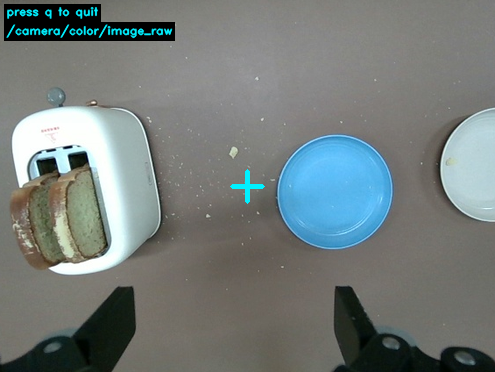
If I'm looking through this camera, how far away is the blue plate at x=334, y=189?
598 mm

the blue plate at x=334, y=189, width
199 mm

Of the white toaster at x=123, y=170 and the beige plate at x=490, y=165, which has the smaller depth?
The white toaster

